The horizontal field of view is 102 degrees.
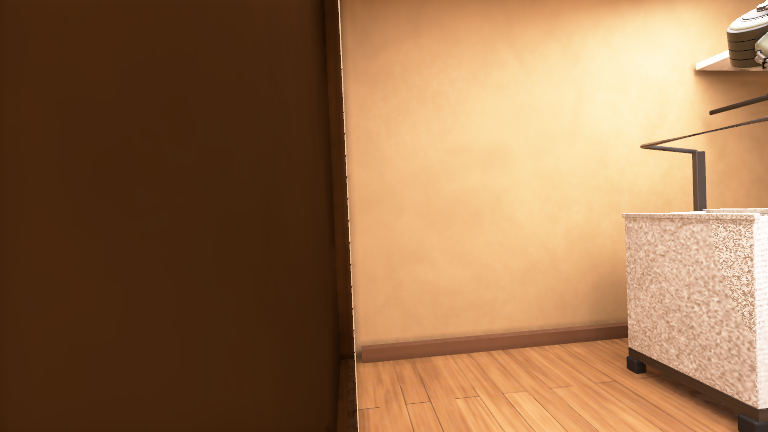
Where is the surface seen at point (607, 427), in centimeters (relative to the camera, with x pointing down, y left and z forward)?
(92.2, -97.4, 137.5)

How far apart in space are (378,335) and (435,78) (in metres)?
1.797

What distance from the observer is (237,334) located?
0.271 metres

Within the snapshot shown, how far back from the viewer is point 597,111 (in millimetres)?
2299

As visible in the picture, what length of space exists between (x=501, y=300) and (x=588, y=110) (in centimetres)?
151.3

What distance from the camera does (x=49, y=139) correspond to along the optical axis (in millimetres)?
107

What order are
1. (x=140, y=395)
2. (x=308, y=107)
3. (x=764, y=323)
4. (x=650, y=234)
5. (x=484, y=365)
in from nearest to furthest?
1. (x=140, y=395)
2. (x=308, y=107)
3. (x=764, y=323)
4. (x=650, y=234)
5. (x=484, y=365)

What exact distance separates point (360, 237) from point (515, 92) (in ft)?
4.893

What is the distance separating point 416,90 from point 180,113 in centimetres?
213.8

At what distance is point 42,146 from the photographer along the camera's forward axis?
4.12 inches

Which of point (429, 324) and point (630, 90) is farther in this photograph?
point (630, 90)

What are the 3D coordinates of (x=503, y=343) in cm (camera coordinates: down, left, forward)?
(87.1, -81.7, 215.7)

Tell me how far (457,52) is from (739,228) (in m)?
1.753

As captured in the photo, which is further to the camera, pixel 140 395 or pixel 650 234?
pixel 650 234

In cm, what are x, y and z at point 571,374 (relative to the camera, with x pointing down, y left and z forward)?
(91.0, -107.6, 181.1)

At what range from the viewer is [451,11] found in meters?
2.170

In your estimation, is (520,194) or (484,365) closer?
(484,365)

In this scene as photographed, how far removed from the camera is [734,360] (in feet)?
4.351

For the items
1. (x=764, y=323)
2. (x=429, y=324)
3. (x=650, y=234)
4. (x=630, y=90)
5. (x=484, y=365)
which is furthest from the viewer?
(x=630, y=90)

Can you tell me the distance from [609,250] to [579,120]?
977 mm

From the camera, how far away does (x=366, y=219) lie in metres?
2.123

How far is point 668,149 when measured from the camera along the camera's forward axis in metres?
1.882

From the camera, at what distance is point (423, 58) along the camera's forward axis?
2.152 metres
